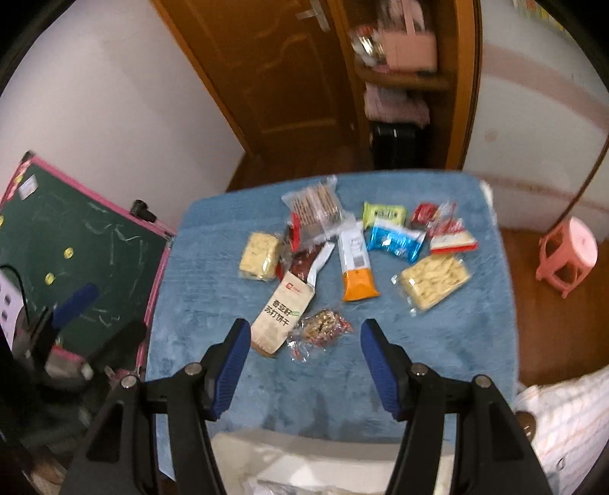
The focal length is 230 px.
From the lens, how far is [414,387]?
0.072 meters

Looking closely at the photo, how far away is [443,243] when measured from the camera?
27.2 cm

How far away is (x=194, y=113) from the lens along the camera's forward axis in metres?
1.028

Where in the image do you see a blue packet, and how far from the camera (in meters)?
[396,240], 0.320 meters

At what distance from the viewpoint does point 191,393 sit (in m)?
0.066

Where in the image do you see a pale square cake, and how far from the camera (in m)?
(259, 255), 0.366 m

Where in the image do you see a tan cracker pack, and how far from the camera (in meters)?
(279, 314), 0.327 meters

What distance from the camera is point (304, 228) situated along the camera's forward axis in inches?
14.13

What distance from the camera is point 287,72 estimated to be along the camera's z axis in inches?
38.02

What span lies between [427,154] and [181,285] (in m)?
1.090

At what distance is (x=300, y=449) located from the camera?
0.641 feet

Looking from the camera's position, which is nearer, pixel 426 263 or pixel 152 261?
pixel 426 263

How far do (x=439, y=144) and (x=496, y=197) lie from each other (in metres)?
0.363

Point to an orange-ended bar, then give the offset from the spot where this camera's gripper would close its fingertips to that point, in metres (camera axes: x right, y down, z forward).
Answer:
[356,263], offset (0.071, -0.035, 0.195)

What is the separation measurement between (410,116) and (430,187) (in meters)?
0.654

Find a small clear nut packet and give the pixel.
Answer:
(321, 329)

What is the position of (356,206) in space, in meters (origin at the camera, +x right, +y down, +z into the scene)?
(0.088, -0.094, 0.383)

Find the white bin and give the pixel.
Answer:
(343, 465)

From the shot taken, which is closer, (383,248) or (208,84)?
(383,248)

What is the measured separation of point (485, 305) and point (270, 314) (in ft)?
1.048

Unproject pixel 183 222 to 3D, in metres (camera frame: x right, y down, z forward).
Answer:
(-0.296, -0.096, 0.506)

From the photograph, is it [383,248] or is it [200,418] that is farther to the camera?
[383,248]

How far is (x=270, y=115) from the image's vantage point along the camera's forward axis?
50.10 inches
